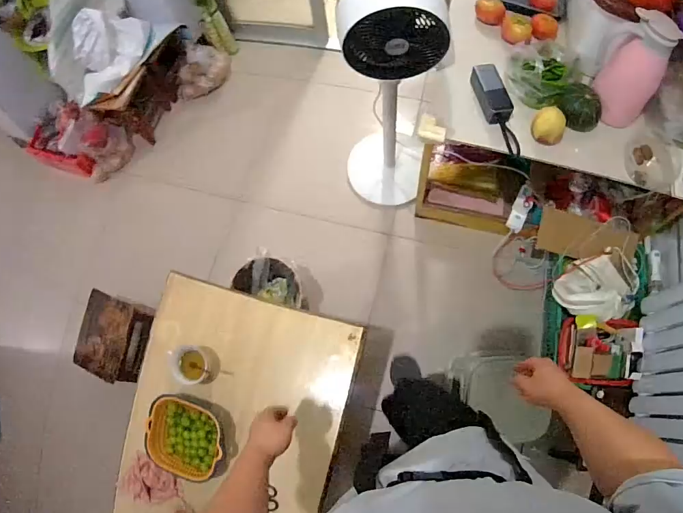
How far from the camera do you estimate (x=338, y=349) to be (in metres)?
0.91

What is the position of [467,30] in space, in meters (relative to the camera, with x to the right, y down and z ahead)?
(0.304, -0.547, 0.891)

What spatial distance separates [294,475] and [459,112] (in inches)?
34.01

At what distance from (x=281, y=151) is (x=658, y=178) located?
4.272 feet

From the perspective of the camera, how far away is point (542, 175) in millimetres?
1126

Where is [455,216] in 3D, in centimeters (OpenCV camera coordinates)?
(38.7, -13.3, 140.2)

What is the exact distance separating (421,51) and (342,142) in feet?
2.56

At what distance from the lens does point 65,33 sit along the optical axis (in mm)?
1169

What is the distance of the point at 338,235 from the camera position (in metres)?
1.47

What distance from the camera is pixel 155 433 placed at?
80.9 centimetres

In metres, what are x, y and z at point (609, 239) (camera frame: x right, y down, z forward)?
(0.807, -0.027, 1.096)

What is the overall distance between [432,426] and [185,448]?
65.1 centimetres

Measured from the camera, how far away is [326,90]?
1599 millimetres

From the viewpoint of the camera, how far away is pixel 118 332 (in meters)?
1.22

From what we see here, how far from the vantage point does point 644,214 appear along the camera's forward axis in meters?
1.01

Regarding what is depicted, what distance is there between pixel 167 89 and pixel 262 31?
0.51 metres

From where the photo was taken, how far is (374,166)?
149.9 cm
